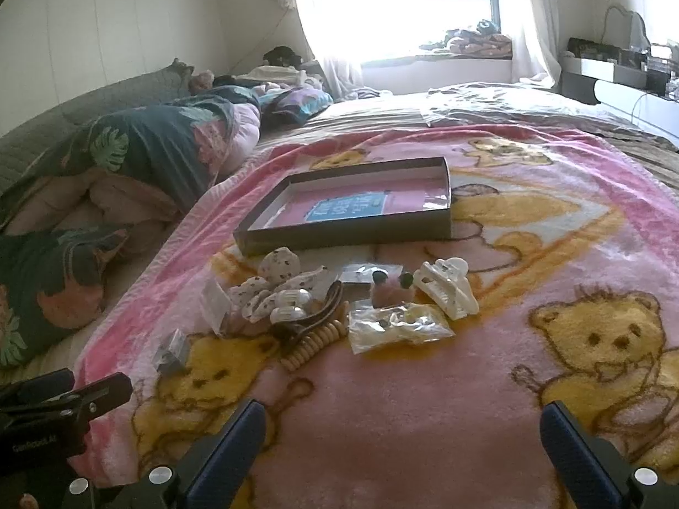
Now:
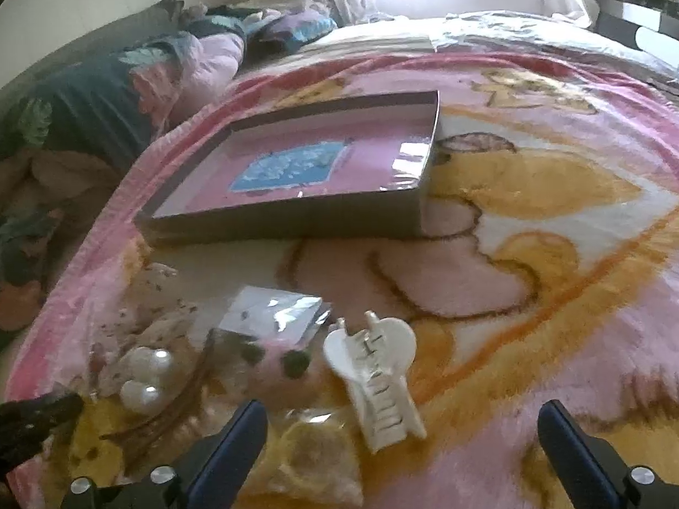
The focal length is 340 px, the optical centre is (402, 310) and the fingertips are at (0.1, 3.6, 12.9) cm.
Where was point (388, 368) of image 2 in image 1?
[458, 275]
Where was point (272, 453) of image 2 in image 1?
[400, 321]
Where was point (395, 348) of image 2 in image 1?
[459, 269]
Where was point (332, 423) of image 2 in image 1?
[430, 307]
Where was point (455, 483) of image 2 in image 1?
[498, 330]
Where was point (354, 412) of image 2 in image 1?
[438, 306]
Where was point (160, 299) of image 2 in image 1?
[287, 270]
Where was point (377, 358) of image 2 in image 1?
[451, 271]
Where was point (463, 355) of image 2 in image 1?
[487, 284]
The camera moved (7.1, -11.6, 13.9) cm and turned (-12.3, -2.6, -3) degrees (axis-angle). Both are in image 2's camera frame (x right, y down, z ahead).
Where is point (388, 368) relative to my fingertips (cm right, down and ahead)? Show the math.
In image 1: (458, 275)
Lens distortion: small
With the camera's turn undone = (458, 275) rotated by (12.3, 2.6, 3) degrees = (481, 201)
Disparity in y = 201 - 368 = -167 px
Pixels from centre = 201 - 310 = -109 px
Depth = (focal length · move down - pixels from centre · move ahead) / disparity = (340 · (-11.6) - (-109) · 13.9) / (-167) = (-3944 - (-1515.1)) / (-167) = -2428.9 / (-167) = 14.5 cm
Right of the camera = (x - centre x) · depth / focal length = (388 - 402) · 14.5 / 340 = -0.6 cm
Down from the camera = (y - centre y) · depth / focal length = (368 - 310) · 14.5 / 340 = 2.5 cm
Offset = (right, down, depth) - fingertips = (-0.6, 2.5, 14.5) - (0.1, 3.6, 12.9) = (-0.7, -1.1, 1.6) cm
Between the fingers? no
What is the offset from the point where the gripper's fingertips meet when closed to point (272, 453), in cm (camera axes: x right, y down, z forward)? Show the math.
In image 1: (400, 321)
Lens distortion: too large to triangulate
Estimated depth ≈ 13.7 cm
Right of the camera ≈ -6.0 cm
Down from the camera ≈ 6.6 cm
Offset = (right, down, depth) - fingertips = (-6.0, 6.6, 13.7) - (0.1, 3.6, 12.9) = (-6.1, 3.0, 0.8) cm
Between the fingers? no
